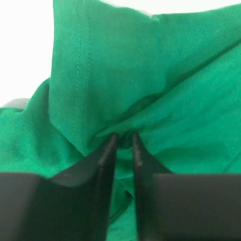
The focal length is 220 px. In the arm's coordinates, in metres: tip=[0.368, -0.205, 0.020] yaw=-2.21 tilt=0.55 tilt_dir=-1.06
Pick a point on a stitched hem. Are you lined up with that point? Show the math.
Stitched hem: at (79, 77)
Going straight down, the gripper lands at: (123, 136)
Error right in the image ≈ -0.027 m
Error up in the image ≈ 0.043 m
Image right, in the arm's axes = (cos(yaw), sin(yaw)) = (cos(-2.21), sin(-2.21)) = (-0.597, -0.803)
Image up, in the arm's axes = (-sin(yaw), cos(yaw)) = (0.803, -0.597)
Move = error right × image right + error up × image up = -0.027 × (-0.597, -0.803) + 0.043 × (0.803, -0.597) = (0.051, -0.004) m
New position = tip + move = (0.368, -0.205) + (0.051, -0.004) = (0.419, -0.209) m
Length of the move = √(0.051² + (-0.004)²) = 0.051 m
Lined up (within 0.02 m)? 0.051 ≥ 0.02, so no
